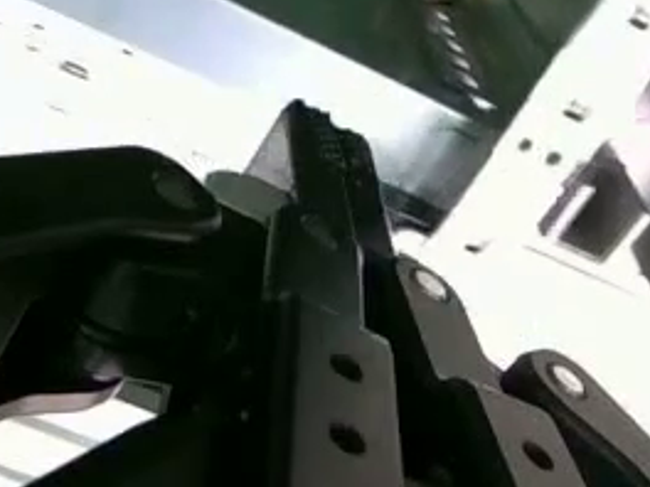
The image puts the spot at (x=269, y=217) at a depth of 5.0 inches.
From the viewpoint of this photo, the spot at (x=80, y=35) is 8.2 inches away.
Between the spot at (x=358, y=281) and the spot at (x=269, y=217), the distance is 0.7 inches.
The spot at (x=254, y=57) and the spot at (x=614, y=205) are 8.4 inches apart.
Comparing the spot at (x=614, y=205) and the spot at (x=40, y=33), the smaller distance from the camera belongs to the spot at (x=40, y=33).
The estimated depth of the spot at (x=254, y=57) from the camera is 8.3 inches.
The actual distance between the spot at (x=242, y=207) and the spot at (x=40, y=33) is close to 4.0 inches.
